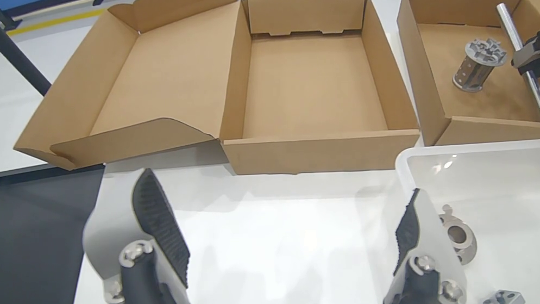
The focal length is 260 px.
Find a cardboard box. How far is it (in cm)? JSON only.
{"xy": [296, 81], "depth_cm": 40.2}
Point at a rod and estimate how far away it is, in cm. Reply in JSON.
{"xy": [506, 20], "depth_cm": 33.0}
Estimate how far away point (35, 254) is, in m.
0.32
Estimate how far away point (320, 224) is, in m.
0.29
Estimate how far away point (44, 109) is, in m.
0.31
